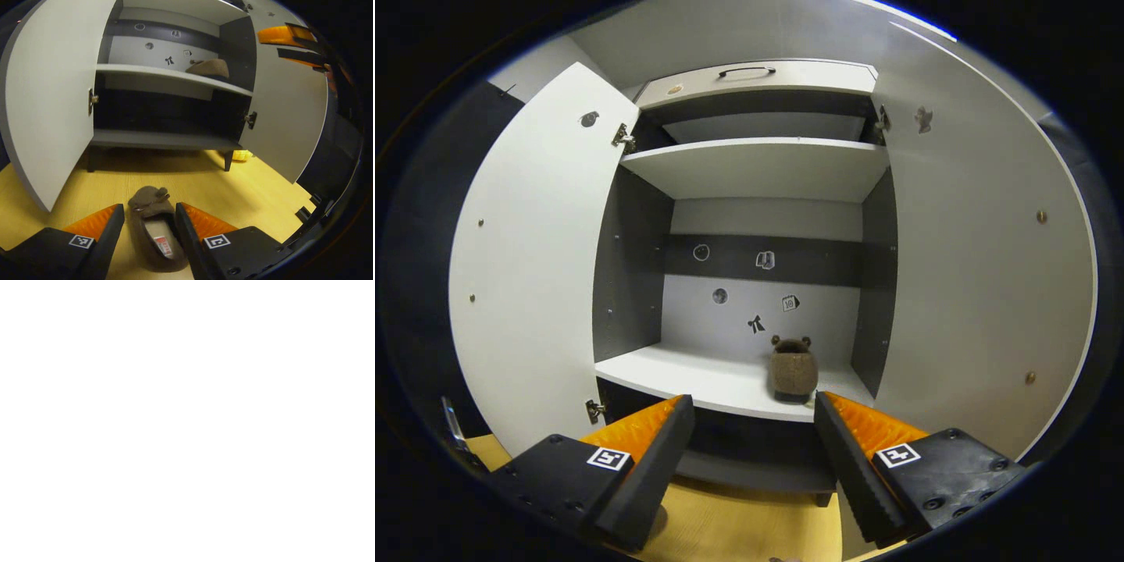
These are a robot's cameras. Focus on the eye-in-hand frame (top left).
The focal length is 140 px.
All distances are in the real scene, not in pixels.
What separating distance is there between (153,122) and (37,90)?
1.438 ft

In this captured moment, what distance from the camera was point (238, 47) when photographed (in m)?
0.438

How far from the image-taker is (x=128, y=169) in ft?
1.305

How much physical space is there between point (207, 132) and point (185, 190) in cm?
24.4

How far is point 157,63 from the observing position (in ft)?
1.670

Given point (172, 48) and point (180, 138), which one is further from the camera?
point (172, 48)

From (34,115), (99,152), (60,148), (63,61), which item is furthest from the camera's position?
(99,152)

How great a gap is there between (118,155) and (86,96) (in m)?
0.297

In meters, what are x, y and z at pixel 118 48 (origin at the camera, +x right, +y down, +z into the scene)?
(-0.246, -0.433, 0.415)

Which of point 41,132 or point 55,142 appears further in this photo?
point 55,142

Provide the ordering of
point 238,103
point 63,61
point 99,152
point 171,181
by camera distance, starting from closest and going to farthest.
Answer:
point 63,61 → point 99,152 → point 171,181 → point 238,103

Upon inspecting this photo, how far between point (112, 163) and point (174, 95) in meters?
0.412

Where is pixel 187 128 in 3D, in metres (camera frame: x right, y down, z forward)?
(0.005, -0.047, 0.520)

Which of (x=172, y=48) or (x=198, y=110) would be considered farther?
(x=198, y=110)

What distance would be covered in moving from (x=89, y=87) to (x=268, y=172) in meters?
0.748

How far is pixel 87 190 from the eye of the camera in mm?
267

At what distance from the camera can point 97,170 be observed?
345mm

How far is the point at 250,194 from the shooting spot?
0.412 meters

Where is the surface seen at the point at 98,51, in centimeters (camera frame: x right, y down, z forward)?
(-17.5, -22.6, 20.7)

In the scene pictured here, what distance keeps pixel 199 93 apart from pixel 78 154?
56.9 centimetres

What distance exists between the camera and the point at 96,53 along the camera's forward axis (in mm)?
201

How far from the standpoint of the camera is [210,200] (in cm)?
35.9

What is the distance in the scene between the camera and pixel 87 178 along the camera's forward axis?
302mm
